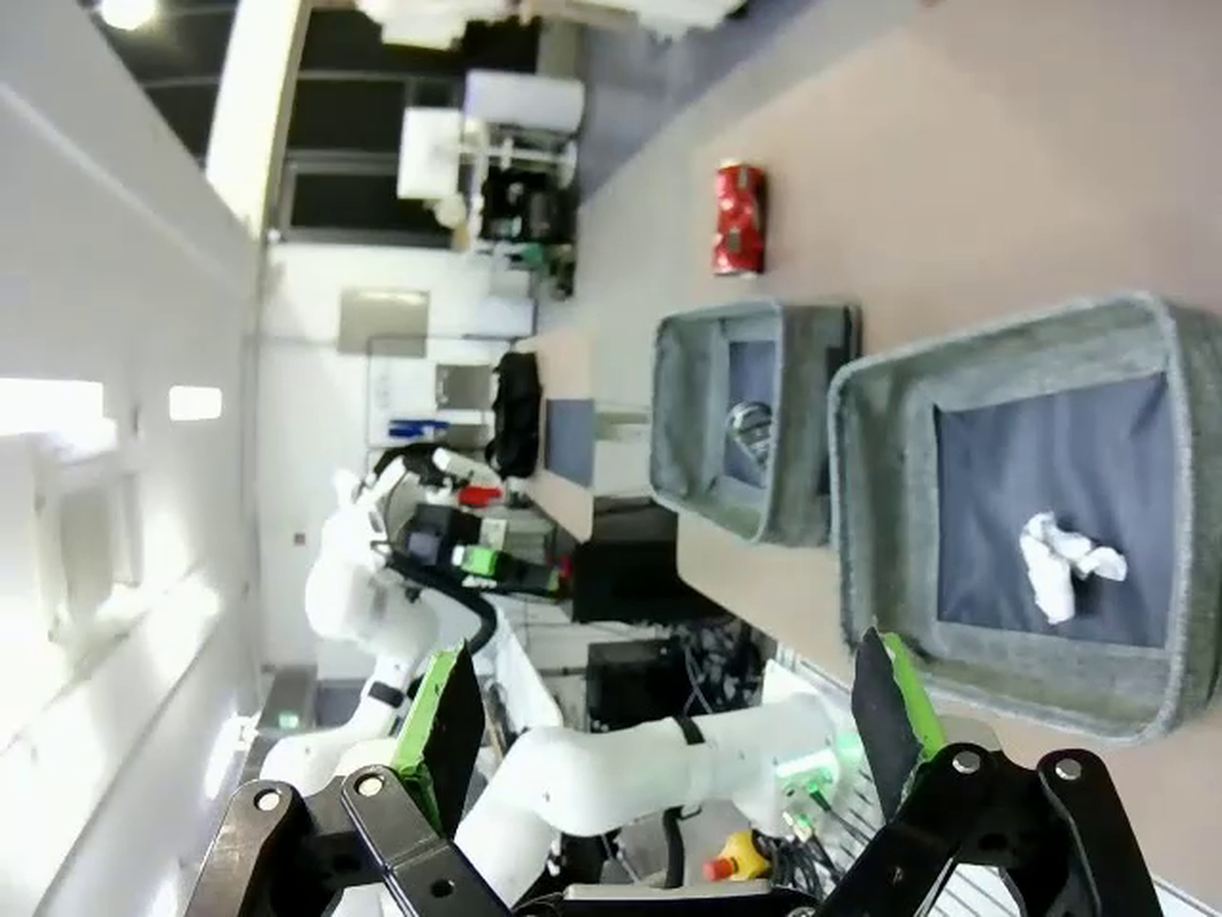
How much is the width of the red can at pixel (739, 214)? A rough figure will do.
2in.
Is the tissue at pixel (1066, 562) nearer the camera than the red can at pixel (739, 214), or is it the reverse?
The tissue.
